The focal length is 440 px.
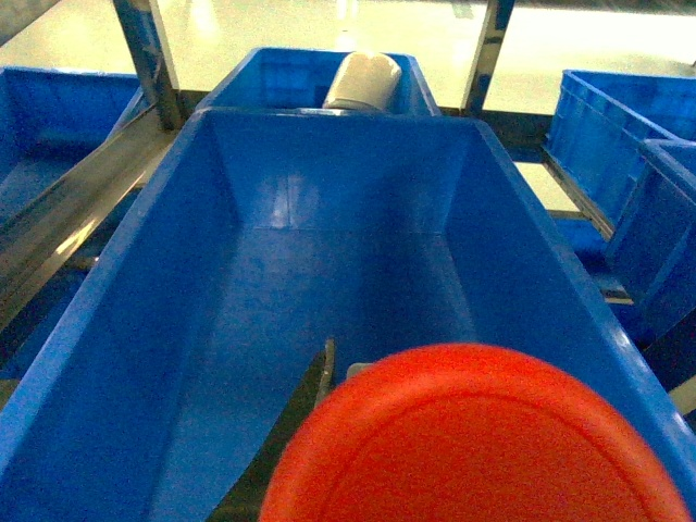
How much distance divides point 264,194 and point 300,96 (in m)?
0.438

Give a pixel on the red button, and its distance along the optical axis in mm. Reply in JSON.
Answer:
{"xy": [479, 446], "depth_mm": 92}

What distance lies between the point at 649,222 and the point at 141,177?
31.40 inches

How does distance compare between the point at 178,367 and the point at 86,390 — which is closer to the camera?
the point at 86,390

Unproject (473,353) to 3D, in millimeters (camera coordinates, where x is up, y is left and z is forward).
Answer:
(-20, -27, 102)

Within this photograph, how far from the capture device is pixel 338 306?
521 millimetres

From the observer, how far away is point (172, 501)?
34.6 centimetres

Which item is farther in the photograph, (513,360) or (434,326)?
(434,326)

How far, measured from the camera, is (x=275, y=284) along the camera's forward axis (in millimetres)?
541

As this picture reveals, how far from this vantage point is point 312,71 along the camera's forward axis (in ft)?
2.991

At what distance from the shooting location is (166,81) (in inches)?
34.73

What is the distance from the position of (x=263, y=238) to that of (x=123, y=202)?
30.4 cm

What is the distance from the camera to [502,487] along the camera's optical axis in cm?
9.0

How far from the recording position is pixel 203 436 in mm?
388

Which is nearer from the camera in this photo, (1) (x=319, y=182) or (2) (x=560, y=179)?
(1) (x=319, y=182)

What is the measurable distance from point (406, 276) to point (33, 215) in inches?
19.18

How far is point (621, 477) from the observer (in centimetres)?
8.6

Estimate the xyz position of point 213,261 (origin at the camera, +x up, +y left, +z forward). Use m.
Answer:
(0.010, 0.170, 0.522)
